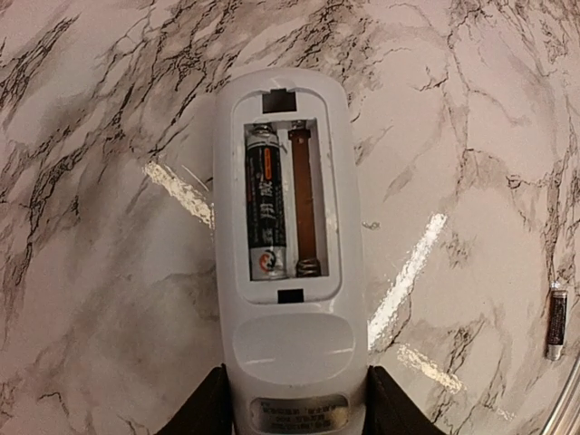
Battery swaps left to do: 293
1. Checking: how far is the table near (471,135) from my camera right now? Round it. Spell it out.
fourteen centimetres
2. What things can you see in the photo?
A white remote, two batteries, a marbled surface, black gripper fingers
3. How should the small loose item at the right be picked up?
Grip it gently around its sides so that it doesn't roll away.
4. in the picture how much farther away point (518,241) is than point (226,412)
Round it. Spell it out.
five centimetres
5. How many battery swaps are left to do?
There are 293 battery swaps left to do.
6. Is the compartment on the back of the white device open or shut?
It is open, with its cover off.
